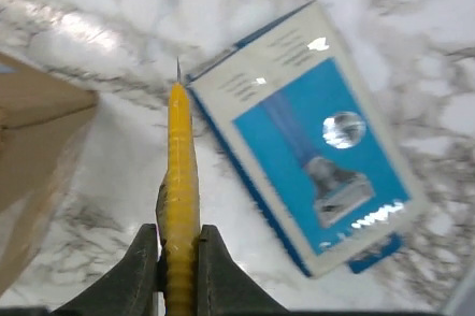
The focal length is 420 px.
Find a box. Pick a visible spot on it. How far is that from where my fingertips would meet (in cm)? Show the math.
Where the fingertips would meet: at (183, 234), depth: about 14.9 cm
Box: at (287, 103), depth: about 32.2 cm
Ahead = object depth - fingertip depth = 32.2 - 14.9 = 17.3 cm
Right of the fingertips: about 7.2 cm
Down from the fingertips: about -7.7 cm
Total distance = sqrt(ahead^2 + right^2 + down^2) = sqrt(17.3^2 + 7.2^2 + (-7.7)^2) = 20.3 cm
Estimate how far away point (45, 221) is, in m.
0.345
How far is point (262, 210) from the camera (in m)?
0.343
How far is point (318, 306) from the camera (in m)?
0.386
